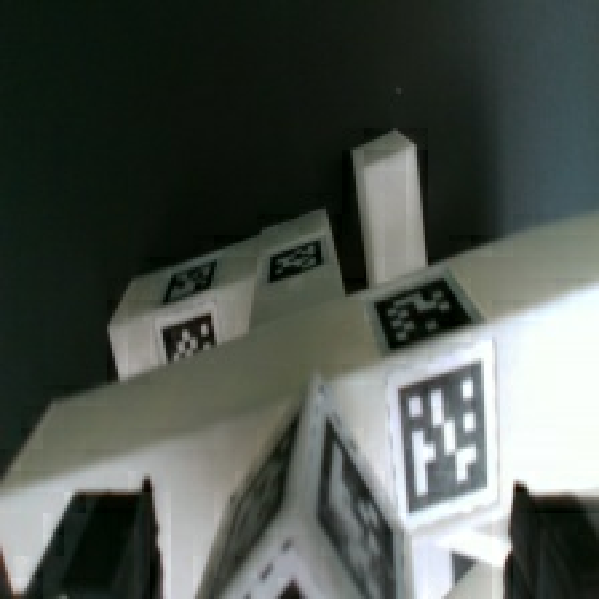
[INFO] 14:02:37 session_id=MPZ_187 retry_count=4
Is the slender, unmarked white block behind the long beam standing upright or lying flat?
It appears to be standing upright.
Determine whether the spot at pixel (541, 193) is positioned farther from the camera than the tagged cubes at (402, 429). Answer in JSON.
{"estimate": true}
From the camera, how far is the narrow upright post at (391, 209), in centimeters? Roughly is fine. Answer in JSON.
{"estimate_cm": 16}
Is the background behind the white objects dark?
Yes, it is dark.
Please identify which of the spot at pixel (485, 405) and the spot at pixel (6, 60) is nearest the camera. Answer in JSON.
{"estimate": "spot at pixel (485, 405)"}
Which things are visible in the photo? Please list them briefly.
White blocks, black-and-white square markers, dark gripper fingers
For the spot at pixel (52, 340) and the spot at pixel (201, 477), how much farther from the camera is the first, in centimeters? Roughly is fine. Answer in JSON.
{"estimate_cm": 10}
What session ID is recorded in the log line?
MPZ_187
